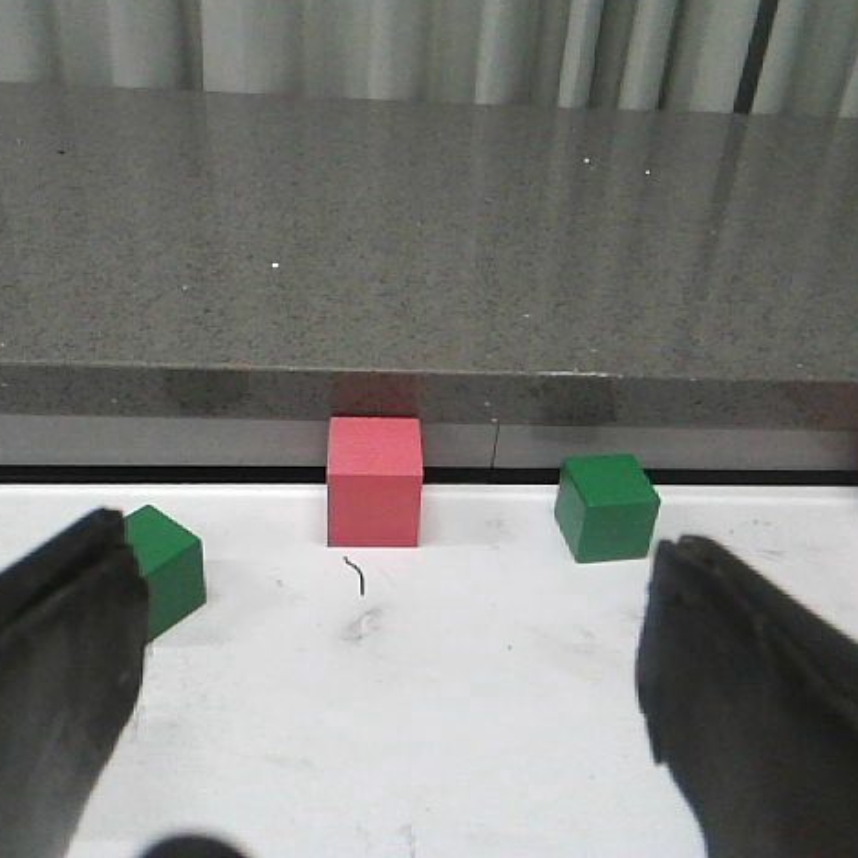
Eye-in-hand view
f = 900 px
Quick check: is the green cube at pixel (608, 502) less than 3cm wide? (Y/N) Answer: N
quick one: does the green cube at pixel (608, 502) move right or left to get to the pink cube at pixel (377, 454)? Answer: left
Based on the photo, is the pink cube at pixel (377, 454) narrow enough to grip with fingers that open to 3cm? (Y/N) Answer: N
